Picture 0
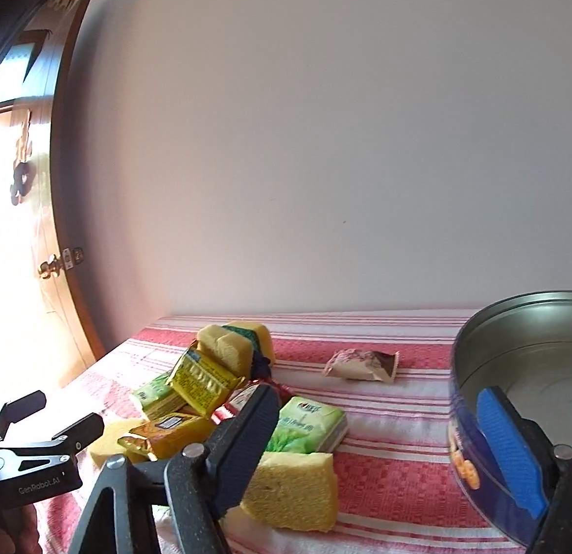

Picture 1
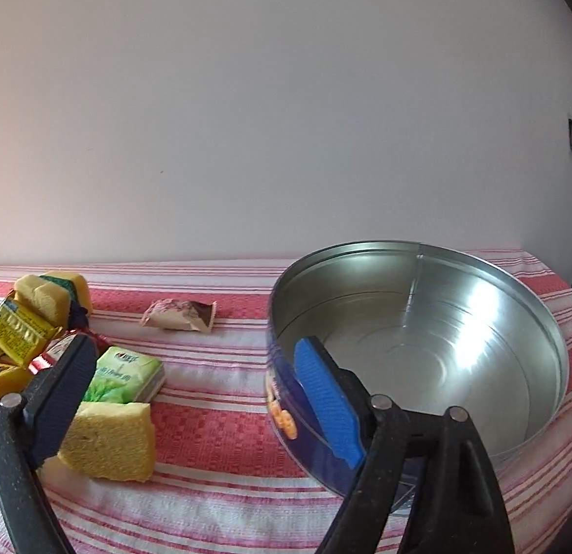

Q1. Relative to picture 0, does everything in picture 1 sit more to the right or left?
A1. left

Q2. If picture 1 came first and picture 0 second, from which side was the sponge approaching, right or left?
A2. left

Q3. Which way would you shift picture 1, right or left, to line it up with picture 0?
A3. right

